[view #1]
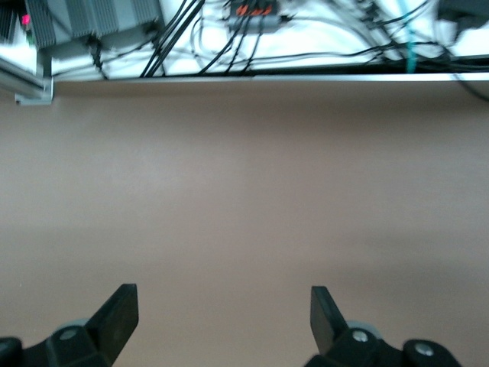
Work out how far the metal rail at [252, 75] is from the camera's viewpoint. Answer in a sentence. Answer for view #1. By my estimate, the metal rail at [252, 75] is 56.0 cm from the camera.
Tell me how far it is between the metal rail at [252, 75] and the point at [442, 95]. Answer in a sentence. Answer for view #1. Going straight from the metal rail at [252, 75] to the point at [442, 95] covers 34.7 cm.
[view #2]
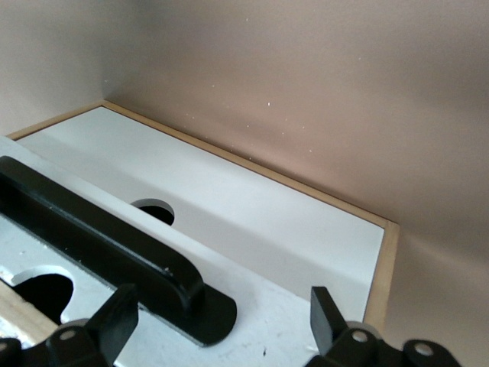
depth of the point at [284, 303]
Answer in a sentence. In camera coordinates, the point at [284, 303] has a depth of 16.8 cm.
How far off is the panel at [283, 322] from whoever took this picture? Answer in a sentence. From the viewpoint of this photo, the panel at [283, 322] is 16.0 cm away.
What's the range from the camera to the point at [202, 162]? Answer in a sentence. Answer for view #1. From the lens, the point at [202, 162] is about 56.0 cm away.
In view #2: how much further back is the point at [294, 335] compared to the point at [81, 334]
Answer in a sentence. Taking the point at [81, 334] as the reference, the point at [294, 335] is farther away by 4.9 cm.
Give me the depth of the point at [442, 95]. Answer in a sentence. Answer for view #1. Measured from the camera, the point at [442, 95] is 52.8 cm away.
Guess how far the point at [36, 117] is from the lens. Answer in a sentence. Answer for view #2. The point at [36, 117] has a depth from the camera of 42.7 cm.
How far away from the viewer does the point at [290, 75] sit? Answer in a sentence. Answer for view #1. Seen from the camera, the point at [290, 75] lies at a depth of 55.4 cm.
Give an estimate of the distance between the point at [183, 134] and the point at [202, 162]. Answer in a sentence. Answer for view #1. The estimated distance from the point at [202, 162] to the point at [183, 134] is 6.5 cm.
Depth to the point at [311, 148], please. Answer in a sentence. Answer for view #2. Measured from the camera, the point at [311, 148] is 24.3 cm away.
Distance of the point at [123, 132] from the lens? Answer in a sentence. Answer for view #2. The estimated depth of the point at [123, 132] from the camera is 29.5 cm.
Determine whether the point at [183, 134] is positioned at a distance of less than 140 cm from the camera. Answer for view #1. yes
